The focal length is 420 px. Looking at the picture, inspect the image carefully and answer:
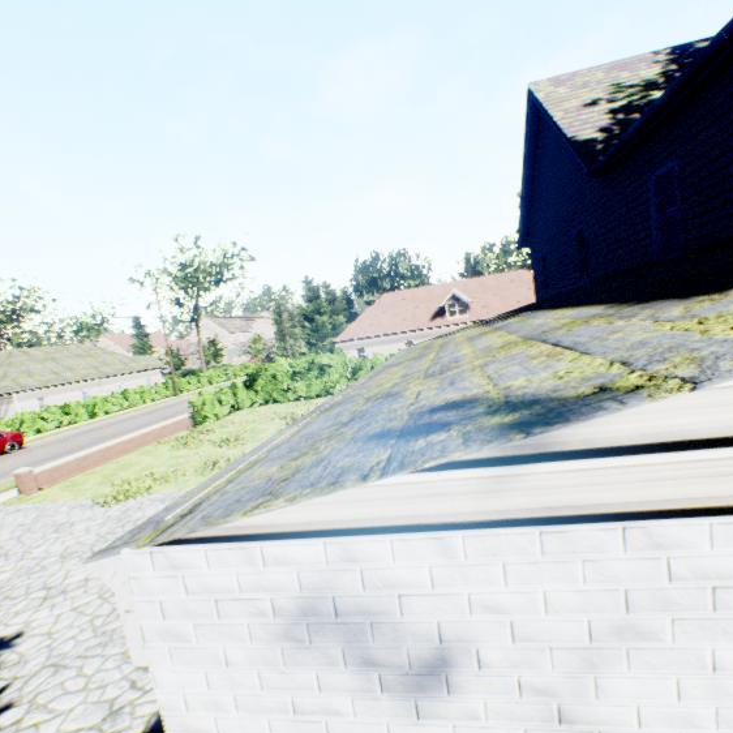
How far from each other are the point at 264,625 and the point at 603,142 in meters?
12.3

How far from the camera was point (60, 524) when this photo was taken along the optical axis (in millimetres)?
11741

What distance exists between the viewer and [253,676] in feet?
4.02

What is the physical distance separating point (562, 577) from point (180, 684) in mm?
1204

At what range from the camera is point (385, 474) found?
42.6 inches

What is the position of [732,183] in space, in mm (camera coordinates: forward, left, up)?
(5686, -4979, 2475)

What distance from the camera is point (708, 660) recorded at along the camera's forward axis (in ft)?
3.15

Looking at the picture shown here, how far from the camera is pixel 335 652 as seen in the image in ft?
3.81

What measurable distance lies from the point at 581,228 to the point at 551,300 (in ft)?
18.8

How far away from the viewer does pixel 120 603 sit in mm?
1290

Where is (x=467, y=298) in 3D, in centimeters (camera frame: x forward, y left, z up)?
(4010, -973, 645)

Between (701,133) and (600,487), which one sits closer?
(600,487)

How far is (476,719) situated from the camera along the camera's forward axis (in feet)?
3.60

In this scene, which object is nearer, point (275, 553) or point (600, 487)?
point (600, 487)

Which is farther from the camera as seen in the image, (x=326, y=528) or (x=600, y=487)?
(x=326, y=528)

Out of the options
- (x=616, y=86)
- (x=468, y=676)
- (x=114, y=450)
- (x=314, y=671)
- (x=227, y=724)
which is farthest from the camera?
(x=114, y=450)

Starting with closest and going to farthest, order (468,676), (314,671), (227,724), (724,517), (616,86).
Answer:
(724,517), (468,676), (314,671), (227,724), (616,86)

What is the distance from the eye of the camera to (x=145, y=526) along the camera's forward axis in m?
1.47

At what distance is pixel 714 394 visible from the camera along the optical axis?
90 cm

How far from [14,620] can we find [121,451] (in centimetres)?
1350

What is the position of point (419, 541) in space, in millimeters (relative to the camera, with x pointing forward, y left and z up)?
(1074, -140, -463)

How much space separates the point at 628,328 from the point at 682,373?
1.04m

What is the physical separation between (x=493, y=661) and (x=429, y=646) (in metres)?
0.17
